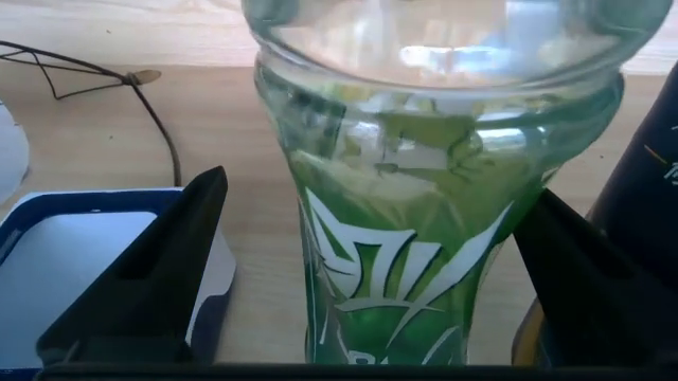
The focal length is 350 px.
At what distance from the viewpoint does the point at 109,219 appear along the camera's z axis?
0.163 metres

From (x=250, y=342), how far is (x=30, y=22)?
0.575 m

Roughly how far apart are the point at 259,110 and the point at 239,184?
12.4 centimetres

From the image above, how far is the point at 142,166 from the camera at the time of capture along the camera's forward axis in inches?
12.43

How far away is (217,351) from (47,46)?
0.559 m

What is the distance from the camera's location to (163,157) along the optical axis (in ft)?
1.069

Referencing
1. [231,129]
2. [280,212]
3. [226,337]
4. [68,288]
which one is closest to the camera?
[68,288]

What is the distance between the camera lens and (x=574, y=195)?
0.262 meters

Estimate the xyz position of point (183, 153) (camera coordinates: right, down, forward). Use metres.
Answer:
(-0.146, -0.034, 0.328)

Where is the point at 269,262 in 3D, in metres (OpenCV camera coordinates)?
(-0.045, 0.048, 0.229)

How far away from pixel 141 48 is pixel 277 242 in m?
0.406

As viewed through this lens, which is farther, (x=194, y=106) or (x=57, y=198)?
(x=194, y=106)

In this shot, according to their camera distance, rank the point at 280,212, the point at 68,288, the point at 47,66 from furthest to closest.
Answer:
1. the point at 47,66
2. the point at 280,212
3. the point at 68,288

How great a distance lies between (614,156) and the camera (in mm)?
293

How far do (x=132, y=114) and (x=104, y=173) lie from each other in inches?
4.03

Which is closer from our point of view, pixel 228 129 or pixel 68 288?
pixel 68 288

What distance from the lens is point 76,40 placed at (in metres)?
0.485

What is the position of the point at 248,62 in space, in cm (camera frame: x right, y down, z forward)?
(-12.1, -17.2, 46.8)

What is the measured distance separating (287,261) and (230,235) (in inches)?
1.95

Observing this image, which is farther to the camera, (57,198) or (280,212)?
(280,212)

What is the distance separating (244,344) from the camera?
190 millimetres

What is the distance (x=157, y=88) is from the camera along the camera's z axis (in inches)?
17.00

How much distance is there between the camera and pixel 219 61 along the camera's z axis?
473 mm
